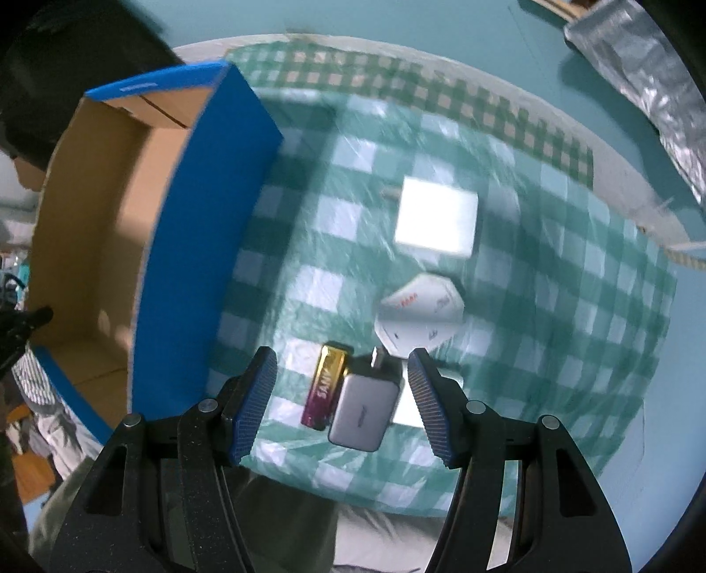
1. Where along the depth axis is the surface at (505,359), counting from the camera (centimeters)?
about 20.2 centimeters
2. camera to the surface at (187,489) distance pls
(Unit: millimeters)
about 41 millimeters
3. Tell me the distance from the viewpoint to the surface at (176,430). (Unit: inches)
about 2.6 inches
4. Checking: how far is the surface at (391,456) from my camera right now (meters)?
about 0.214 meters
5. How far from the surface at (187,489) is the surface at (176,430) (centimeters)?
about 3.0 centimeters
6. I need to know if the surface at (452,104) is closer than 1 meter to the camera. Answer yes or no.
yes
